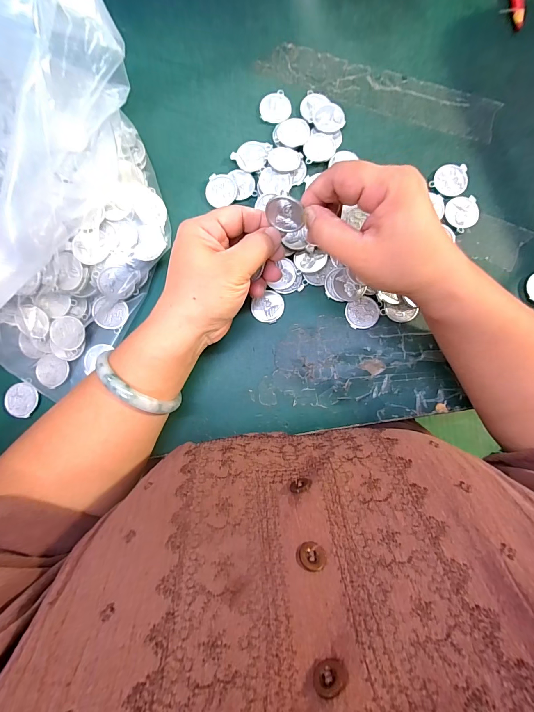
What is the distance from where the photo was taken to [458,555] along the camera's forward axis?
6.21 inches

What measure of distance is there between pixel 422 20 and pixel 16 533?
53.8 cm

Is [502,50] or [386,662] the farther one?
[502,50]

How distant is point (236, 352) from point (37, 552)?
0.192m

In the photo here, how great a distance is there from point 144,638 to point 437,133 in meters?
0.421

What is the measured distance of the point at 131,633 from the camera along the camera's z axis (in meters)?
0.136

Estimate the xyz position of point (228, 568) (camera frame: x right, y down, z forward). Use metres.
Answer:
(-0.018, 0.102, 0.156)

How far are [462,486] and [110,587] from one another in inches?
7.47

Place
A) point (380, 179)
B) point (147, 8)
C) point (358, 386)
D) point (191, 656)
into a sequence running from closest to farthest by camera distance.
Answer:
1. point (191, 656)
2. point (380, 179)
3. point (358, 386)
4. point (147, 8)

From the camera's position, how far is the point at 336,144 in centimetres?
30.0

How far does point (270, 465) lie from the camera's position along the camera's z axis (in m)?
0.210

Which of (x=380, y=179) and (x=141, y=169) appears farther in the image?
(x=141, y=169)

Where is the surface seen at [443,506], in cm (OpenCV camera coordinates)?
(9.5, 8.1, 17.5)

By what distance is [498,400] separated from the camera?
0.235 meters

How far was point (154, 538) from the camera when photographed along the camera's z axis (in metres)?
0.169

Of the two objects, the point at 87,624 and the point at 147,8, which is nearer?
the point at 87,624

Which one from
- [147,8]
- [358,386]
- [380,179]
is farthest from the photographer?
[147,8]

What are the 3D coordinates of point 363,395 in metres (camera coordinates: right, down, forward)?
(0.084, 0.035, 0.283)

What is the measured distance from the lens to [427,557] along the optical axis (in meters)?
0.159

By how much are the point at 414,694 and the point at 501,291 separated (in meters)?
0.220

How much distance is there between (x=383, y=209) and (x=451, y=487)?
0.541ft

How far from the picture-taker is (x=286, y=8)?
320 mm

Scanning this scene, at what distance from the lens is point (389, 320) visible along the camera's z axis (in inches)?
11.34
